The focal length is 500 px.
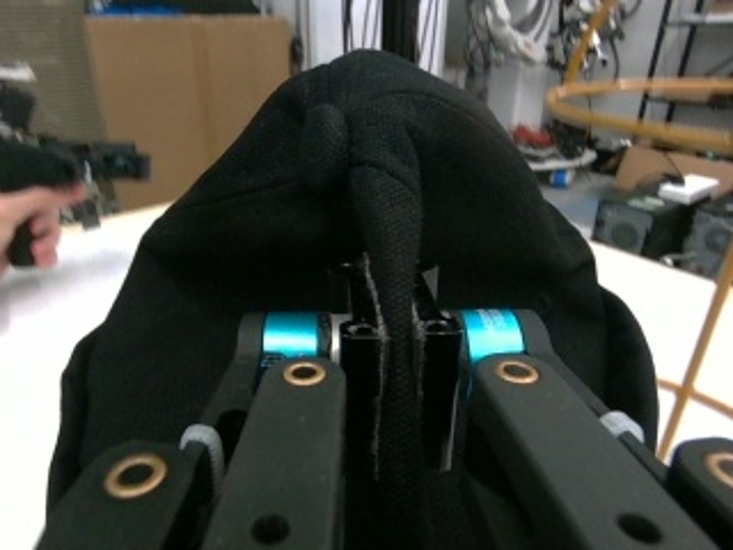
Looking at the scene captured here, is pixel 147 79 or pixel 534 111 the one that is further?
pixel 534 111

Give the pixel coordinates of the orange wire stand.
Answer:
[724,127]

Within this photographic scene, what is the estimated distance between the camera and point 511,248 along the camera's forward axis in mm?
133

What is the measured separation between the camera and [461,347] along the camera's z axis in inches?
3.40

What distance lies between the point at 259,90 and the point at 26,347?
171.5 cm

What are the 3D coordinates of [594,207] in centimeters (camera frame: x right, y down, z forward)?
(116.5, -34.8, 265.1)

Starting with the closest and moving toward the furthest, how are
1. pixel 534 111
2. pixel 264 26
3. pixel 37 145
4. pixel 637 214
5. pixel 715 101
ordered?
pixel 37 145
pixel 637 214
pixel 264 26
pixel 715 101
pixel 534 111

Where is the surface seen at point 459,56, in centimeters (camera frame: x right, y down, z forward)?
(56.2, -133.9, 308.9)

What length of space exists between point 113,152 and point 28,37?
101.38 inches

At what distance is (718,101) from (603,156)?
0.60m

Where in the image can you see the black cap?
[347,207]

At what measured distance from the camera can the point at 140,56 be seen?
5.258ft

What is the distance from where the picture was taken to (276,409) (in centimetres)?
6.4

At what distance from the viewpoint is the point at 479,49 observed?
2.97 m

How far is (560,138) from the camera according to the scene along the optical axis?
314.9 centimetres

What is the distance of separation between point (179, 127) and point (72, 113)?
1.22 m

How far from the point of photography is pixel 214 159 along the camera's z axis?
1858 mm

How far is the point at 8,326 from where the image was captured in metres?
0.37

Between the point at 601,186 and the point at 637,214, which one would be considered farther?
the point at 601,186
